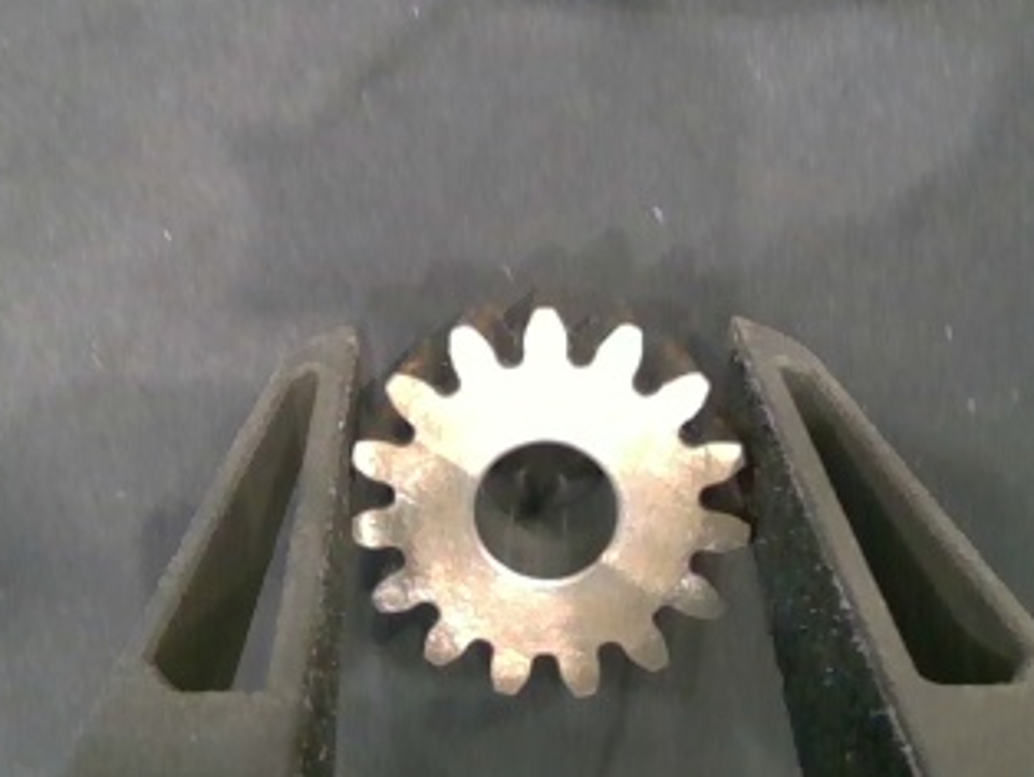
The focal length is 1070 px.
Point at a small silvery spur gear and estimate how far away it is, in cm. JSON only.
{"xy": [561, 406], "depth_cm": 10.2}
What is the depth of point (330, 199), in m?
0.13
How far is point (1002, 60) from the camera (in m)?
0.12
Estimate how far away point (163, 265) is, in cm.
13.0
